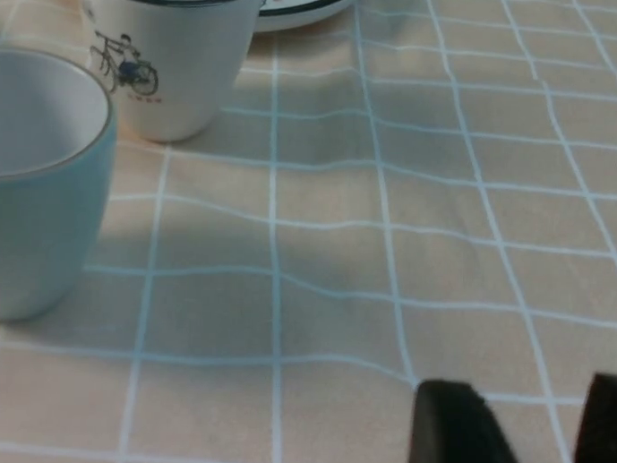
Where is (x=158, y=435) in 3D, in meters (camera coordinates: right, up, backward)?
(-0.047, -0.064, -0.252)

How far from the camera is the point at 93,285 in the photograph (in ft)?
0.965

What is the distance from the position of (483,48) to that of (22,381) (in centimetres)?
32.0

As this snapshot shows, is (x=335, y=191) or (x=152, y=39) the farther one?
(x=335, y=191)

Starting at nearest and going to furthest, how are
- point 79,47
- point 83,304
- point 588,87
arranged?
point 83,304 < point 79,47 < point 588,87

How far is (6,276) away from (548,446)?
0.598 feet

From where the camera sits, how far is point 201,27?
1.022 ft

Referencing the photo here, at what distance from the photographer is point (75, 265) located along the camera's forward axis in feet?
0.869

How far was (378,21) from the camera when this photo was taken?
47.5 cm

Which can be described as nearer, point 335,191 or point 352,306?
point 352,306

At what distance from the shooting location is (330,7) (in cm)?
43.9

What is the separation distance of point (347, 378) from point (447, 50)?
0.243 meters

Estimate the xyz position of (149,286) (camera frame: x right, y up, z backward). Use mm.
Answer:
(-59, -20, -297)

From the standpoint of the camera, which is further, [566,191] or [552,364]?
[566,191]

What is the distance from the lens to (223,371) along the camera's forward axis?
275 mm

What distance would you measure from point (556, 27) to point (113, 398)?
0.362 metres

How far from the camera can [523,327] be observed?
0.311m

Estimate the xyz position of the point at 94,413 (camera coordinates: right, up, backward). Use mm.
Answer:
(-68, -58, -255)

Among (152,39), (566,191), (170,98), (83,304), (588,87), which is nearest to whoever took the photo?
(83,304)

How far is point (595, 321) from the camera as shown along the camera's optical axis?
0.320 metres

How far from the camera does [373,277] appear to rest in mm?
318

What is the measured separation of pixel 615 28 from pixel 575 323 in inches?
10.23

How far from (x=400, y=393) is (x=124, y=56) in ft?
0.553
